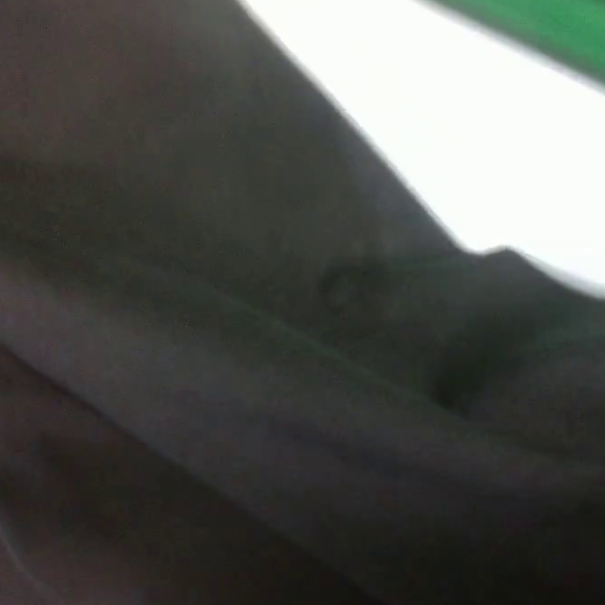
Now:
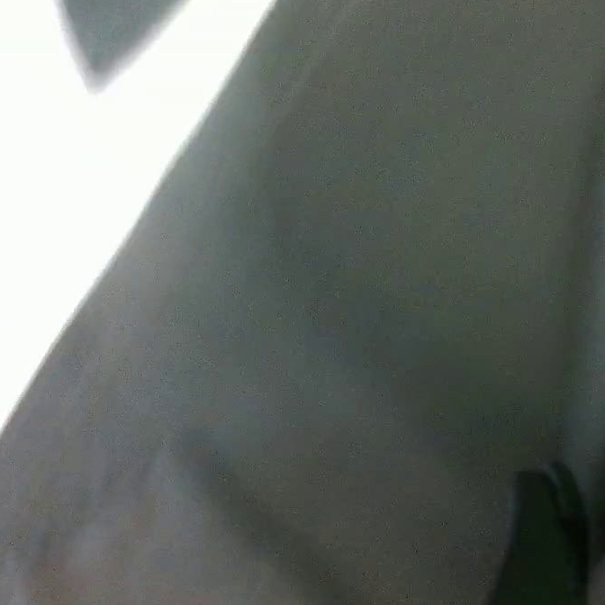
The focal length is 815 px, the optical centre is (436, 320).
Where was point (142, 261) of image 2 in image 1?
out of view
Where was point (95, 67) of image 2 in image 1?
out of view
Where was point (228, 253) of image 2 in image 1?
out of view
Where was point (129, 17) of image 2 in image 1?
out of view
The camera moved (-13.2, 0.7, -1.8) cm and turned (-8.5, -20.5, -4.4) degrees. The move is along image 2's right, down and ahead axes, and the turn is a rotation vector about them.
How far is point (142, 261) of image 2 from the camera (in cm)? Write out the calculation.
Same point in image 1: out of view, so can't triangulate
Depth by eye ≈ 27.6 cm
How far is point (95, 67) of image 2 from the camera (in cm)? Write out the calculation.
Same point in image 1: out of view, so can't triangulate
Depth by eye ≈ 29.8 cm
